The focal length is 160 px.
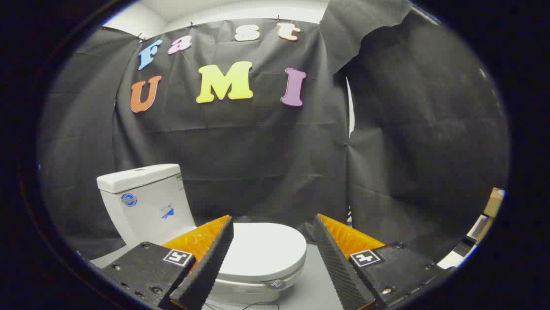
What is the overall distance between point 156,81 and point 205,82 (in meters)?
0.472

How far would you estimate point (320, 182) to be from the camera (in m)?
1.175

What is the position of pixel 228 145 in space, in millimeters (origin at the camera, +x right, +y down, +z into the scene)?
(-322, -77, 1067)

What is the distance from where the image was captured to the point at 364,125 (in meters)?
0.810

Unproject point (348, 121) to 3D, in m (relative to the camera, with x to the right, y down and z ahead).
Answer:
(0.512, -0.272, 1.006)

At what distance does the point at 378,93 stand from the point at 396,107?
6.00 inches

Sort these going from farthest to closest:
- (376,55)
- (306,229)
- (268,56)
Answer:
(306,229) → (268,56) → (376,55)

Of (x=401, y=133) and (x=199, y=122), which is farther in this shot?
(x=199, y=122)

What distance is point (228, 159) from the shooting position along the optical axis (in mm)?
1087

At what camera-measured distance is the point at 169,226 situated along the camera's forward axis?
0.432m

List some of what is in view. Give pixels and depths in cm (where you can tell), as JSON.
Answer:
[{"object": "grey floor", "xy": [311, 292]}, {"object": "toilet", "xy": [252, 272]}, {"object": "small round badge", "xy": [276, 284]}, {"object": "tank", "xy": [146, 200], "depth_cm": 34.7}, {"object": "black cloth wall", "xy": [262, 148], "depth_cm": 111.9}]

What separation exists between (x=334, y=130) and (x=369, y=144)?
312mm

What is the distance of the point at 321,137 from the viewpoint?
43.50 inches

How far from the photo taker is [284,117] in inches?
42.77

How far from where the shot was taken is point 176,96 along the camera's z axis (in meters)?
0.915

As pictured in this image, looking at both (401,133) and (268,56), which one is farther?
(268,56)

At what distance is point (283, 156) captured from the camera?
3.816ft

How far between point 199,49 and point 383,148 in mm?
1493
